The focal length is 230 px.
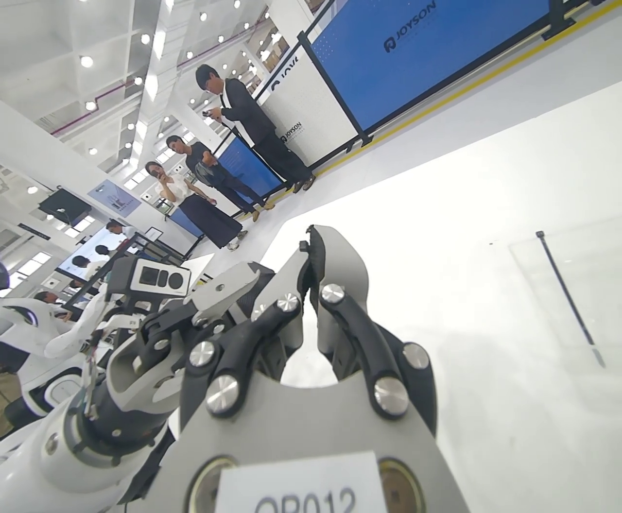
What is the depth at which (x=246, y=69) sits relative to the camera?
4356 millimetres

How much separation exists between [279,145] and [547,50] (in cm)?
216.1

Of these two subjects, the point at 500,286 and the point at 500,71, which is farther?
the point at 500,71

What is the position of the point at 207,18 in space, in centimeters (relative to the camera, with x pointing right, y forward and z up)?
(-192.1, 379.5, 402.1)

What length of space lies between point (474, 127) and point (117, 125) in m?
6.019

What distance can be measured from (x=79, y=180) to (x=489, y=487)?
5.628 m

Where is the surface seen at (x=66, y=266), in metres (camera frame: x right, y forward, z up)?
(-4.092, 3.507, -0.331)

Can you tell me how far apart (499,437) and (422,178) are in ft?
1.214

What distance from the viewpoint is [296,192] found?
2.891m

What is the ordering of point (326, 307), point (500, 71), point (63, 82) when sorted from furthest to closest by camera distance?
point (63, 82) → point (500, 71) → point (326, 307)

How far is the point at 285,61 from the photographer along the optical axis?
2.077 meters

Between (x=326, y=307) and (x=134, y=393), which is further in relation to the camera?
(x=134, y=393)

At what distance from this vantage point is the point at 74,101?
3693mm

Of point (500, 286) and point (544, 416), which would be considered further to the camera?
point (500, 286)

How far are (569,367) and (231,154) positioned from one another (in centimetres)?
361.7

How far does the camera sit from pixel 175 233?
13.886ft

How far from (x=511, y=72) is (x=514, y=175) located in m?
1.910

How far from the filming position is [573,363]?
161 mm

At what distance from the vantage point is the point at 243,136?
287.2 cm

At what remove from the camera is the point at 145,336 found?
5.85 inches

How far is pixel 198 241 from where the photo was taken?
177.00 inches

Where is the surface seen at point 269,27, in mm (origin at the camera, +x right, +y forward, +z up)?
(-880, 4095, 4141)

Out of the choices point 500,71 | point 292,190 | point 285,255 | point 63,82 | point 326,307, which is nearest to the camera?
point 326,307
